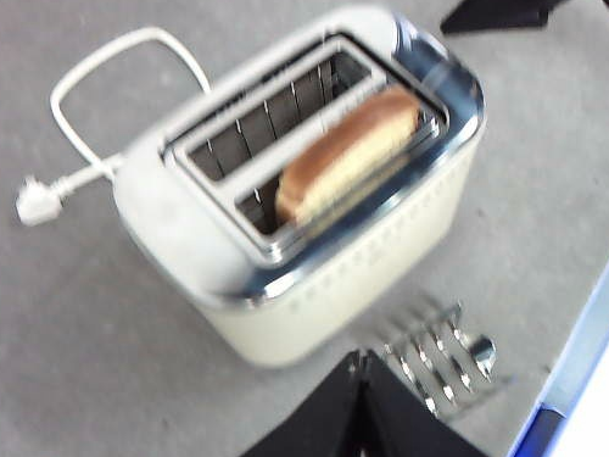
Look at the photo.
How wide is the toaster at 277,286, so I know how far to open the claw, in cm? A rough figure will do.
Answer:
Close to 25cm.
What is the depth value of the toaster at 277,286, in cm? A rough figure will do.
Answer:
It's about 33cm away.
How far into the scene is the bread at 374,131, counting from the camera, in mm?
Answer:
Estimated at 337mm.
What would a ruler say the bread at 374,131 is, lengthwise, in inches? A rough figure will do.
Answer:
Roughly 4in at its longest.
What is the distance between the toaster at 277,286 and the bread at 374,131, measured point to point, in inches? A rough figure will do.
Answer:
I get 4in.
